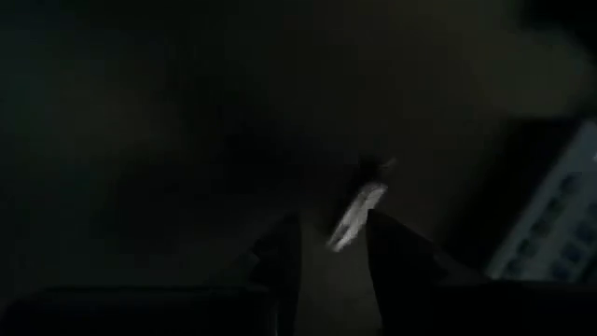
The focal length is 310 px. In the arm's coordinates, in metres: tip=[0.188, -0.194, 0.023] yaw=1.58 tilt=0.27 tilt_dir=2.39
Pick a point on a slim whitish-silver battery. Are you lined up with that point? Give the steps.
Slim whitish-silver battery: pixel (355, 214)
Where the gripper would land: (311, 199)
Gap right in the image ≈ 0.021 m
Gap up in the image ≈ -0.007 m
Image right, in the arm's axes = (cos(yaw), sin(yaw)) = (cos(1.58), sin(1.58)) = (-0.009, 1.000)
Image up, in the arm's axes = (-sin(yaw), cos(yaw)) = (-1.000, -0.009)
Move = gap right * image right + gap up * image up = 0.021 * (-0.009, 1.000) + (-0.007) * (-1.000, -0.009) = (0.007, 0.021) m
Target = tip + move = (0.188, -0.194) + (0.007, 0.021) = (0.195, -0.173) m
Length of the move = sqrt(0.007^2 + 0.021^2) = 0.022 m
Lined up (within 0.02 m)? 0.022 >= 0.02, so no
